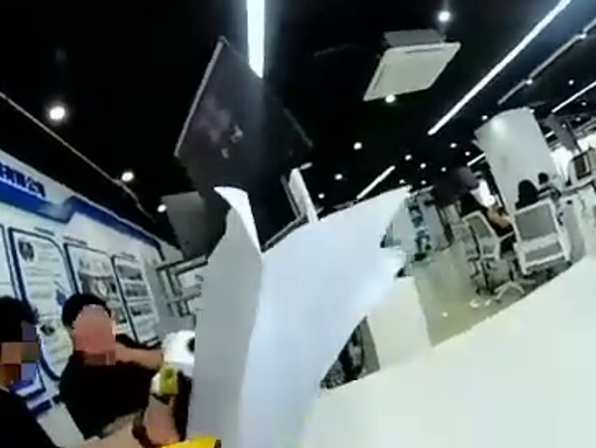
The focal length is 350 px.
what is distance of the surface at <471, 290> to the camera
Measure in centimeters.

approx. 436.1 centimeters

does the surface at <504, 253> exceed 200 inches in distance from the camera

no

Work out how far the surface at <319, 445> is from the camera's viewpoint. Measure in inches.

approx. 17.2 inches

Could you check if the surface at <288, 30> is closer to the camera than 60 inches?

no

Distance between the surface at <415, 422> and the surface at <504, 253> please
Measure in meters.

approx. 3.367 meters

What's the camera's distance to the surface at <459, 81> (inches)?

approx. 164.9 inches

